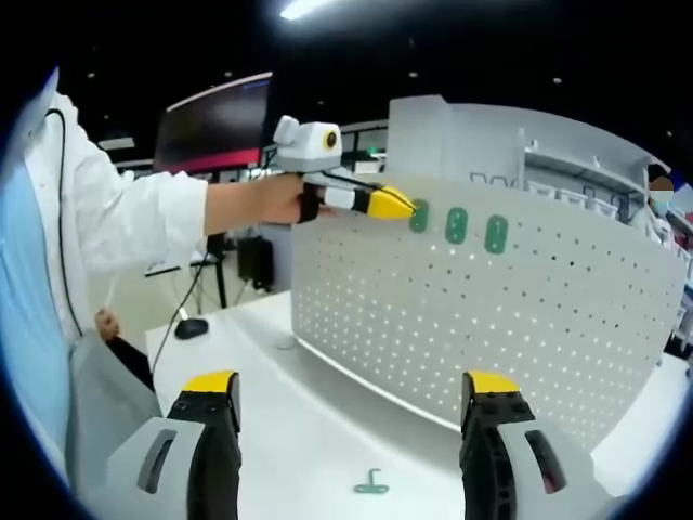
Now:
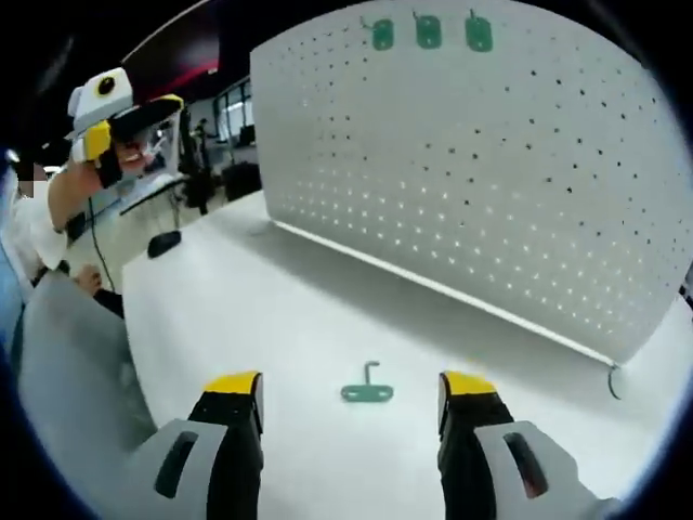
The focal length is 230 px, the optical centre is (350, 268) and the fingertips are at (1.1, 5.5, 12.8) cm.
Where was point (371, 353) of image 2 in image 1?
[375, 464]
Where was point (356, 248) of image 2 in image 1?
[369, 379]
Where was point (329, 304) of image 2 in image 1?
[342, 424]
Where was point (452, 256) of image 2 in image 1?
[446, 388]
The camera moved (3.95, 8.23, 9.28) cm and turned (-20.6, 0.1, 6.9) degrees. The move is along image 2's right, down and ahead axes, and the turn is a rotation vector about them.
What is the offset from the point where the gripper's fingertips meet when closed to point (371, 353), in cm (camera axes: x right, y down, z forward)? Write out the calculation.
Match in image 1: (375, 464)
Lens distortion: too large to triangulate
Depth by eye ≈ 22.2 cm
Right of the camera ≈ 2.1 cm
Down from the camera ≈ 8.6 cm
From the fingertips = (right, down, depth) − fingertips = (2.1, 8.6, 22.2) − (1.1, 5.5, 12.8) = (1.0, 3.1, 9.4) cm
Between the fingers? no
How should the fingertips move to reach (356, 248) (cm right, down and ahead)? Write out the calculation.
Match in image 1: (369, 379)
Lens distortion: too large to triangulate
Depth by eye ≈ 34.8 cm
Right of the camera = (x − centre x) × depth ÷ focal length = (356 − 350) × 34.8 ÷ 230 = 0.9 cm
Down from the camera = (y − centre y) × depth ÷ focal length = (248 − 268) × 34.8 ÷ 230 = -3.0 cm
From the fingertips = (right, down, depth) − fingertips = (0.9, -3.0, 34.8) − (1.1, 5.5, 12.8) = (-0.2, -8.5, 22.0) cm
Between the fingers? no
